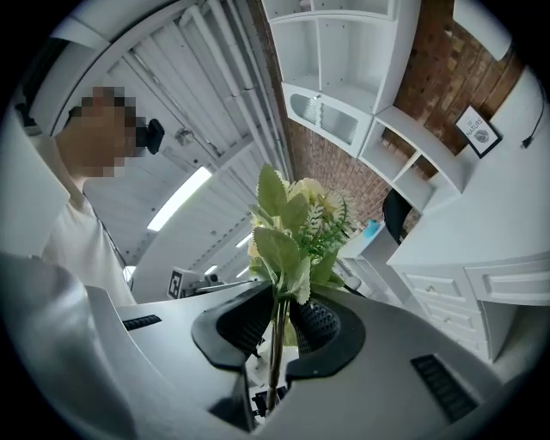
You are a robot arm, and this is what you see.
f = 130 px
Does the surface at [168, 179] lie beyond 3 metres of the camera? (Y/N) N
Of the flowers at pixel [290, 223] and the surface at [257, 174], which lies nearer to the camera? flowers at pixel [290, 223]
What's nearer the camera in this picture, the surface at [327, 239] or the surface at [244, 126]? surface at [327, 239]
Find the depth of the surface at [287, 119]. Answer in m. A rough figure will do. 1.4
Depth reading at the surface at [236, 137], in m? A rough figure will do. 1.7
